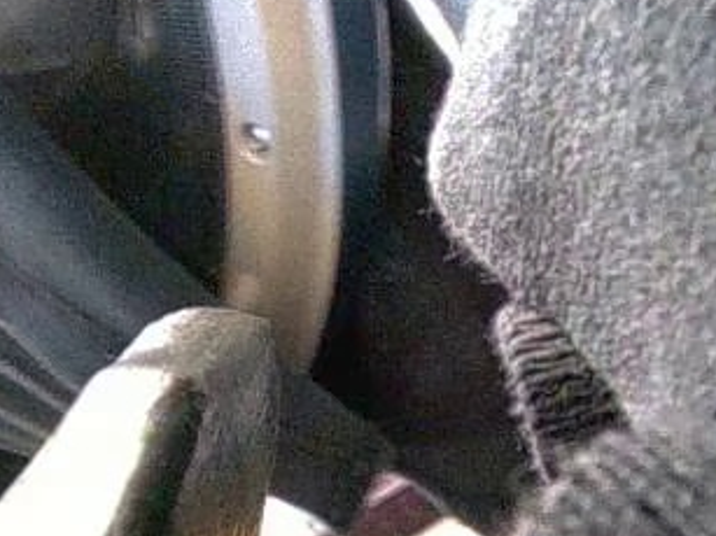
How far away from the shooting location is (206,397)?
0.074m

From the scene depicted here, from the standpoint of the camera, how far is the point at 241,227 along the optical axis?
323mm

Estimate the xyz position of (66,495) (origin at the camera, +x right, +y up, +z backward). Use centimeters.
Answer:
(-1.9, -1.5, -6.4)

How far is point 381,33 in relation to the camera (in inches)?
11.99

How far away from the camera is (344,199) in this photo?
0.314m

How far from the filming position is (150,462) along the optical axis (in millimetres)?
66

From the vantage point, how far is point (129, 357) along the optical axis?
0.083 meters

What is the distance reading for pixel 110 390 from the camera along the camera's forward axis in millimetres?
76

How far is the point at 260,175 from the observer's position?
1.037ft

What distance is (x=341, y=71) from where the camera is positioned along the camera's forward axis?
0.985 feet
